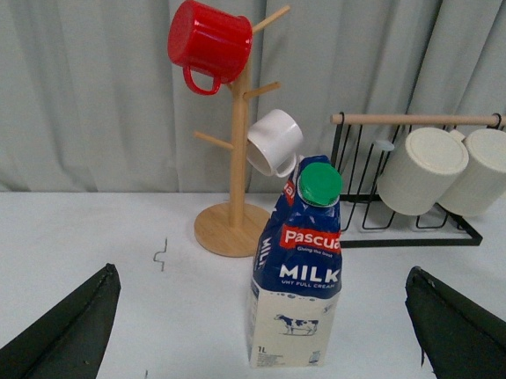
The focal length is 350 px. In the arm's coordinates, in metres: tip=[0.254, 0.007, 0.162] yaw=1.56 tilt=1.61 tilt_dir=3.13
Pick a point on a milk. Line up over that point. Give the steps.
Milk: pixel (297, 283)
Going straight down, the gripper lands: below the image
Error right in the image ≈ 0.053 m
Error up in the image ≈ 0.130 m
Image right, in the arm's axes = (cos(yaw), sin(yaw)) = (cos(1.56), sin(1.56)) = (0.011, 1.000)
Image up, in the arm's axes = (-sin(yaw), cos(yaw)) = (-1.000, 0.011)
Move = error right × image right + error up × image up = 0.053 × (0.011, 1.000) + 0.130 × (-1.000, 0.011) = (-0.129, 0.054) m
Target = tip + move = (0.254, 0.007) + (-0.129, 0.054) = (0.125, 0.061) m
Distance to move = √((-0.129)² + 0.054²) = 0.140 m
Lined up before the move (within 0.02 m)? 0.140 ≥ 0.02, so no
